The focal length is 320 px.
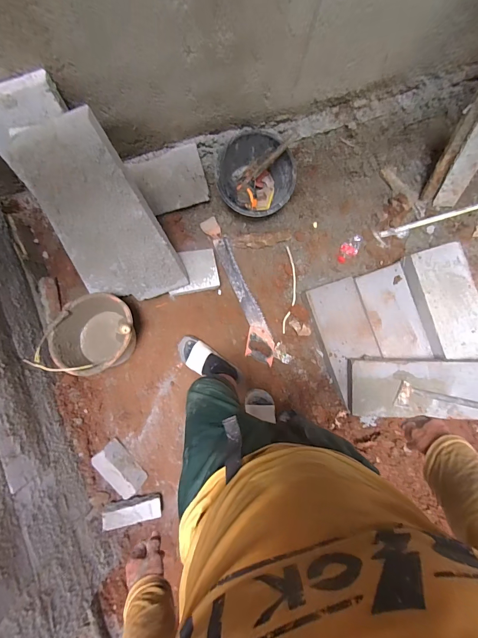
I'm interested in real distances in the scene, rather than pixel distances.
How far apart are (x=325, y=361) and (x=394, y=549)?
3.428 ft

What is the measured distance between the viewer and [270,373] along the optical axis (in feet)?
4.056

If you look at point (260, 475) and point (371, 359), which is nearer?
point (260, 475)

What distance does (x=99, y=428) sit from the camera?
122.6 cm

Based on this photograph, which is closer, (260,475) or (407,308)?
(260,475)

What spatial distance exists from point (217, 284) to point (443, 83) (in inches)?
48.01

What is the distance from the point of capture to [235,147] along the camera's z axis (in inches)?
44.96

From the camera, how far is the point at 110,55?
0.778 meters

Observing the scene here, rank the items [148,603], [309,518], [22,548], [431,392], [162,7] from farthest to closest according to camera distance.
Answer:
1. [431,392]
2. [22,548]
3. [162,7]
4. [148,603]
5. [309,518]

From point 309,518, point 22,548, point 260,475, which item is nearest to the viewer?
point 309,518

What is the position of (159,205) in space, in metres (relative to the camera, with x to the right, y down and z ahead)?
(-0.304, -0.435, 1.222)

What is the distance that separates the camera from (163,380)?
120.7 centimetres

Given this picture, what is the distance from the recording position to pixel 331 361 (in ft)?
3.978

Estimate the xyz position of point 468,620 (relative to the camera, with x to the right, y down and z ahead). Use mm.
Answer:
(121, 159, 168)

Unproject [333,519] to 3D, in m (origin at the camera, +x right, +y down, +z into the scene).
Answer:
(0.084, 0.177, 0.282)

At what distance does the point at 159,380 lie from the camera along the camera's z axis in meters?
1.208

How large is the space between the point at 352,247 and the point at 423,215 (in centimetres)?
31.9

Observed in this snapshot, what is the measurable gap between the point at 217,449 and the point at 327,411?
2.520ft

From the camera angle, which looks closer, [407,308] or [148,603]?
[148,603]

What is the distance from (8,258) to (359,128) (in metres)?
1.449

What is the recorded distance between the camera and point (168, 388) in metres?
1.209

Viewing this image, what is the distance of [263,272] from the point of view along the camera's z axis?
1.320 m

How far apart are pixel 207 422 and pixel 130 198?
602mm
